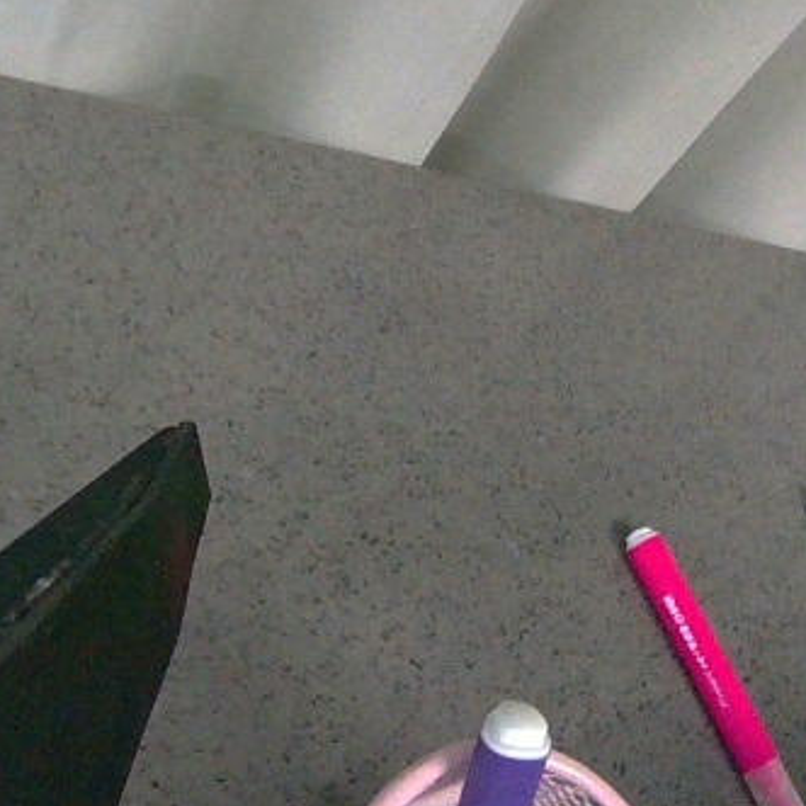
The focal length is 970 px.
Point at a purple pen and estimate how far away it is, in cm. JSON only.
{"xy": [508, 763], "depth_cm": 19.2}
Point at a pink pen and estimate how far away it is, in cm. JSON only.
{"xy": [676, 605], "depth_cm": 38.4}
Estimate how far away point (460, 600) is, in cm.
34.6
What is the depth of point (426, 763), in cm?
20.1
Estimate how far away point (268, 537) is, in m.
0.324
